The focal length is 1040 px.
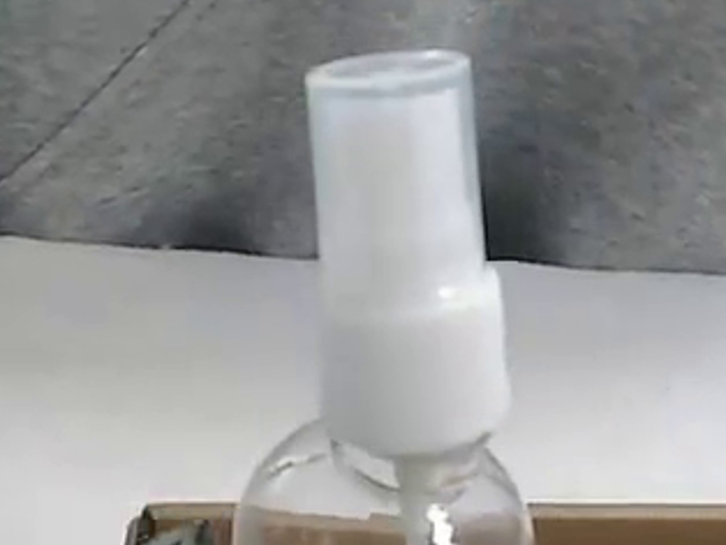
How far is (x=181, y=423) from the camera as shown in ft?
0.913

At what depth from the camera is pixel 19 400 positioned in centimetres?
28.1

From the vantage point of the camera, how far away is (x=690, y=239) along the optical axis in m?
0.380

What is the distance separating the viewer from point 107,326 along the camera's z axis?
314 mm

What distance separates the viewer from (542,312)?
1.155 ft

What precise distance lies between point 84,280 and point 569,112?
168 mm

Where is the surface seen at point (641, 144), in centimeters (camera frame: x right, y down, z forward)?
(9.2, -4.2, 35.8)

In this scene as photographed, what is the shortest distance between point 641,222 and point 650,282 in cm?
2.2

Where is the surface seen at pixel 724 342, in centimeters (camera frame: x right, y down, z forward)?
(11.8, 2.3, 34.8)

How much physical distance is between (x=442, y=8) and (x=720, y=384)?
14.3 centimetres

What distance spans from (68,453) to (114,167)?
0.382 ft

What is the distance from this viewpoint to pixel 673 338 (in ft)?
1.140

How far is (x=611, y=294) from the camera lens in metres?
0.363

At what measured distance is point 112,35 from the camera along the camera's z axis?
1.046ft

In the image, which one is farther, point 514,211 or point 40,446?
point 514,211

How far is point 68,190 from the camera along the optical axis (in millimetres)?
352

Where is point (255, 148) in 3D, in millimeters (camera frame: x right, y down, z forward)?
(-36, -41, 347)

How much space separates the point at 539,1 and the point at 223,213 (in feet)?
0.406

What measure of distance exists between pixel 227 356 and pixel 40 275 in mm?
73
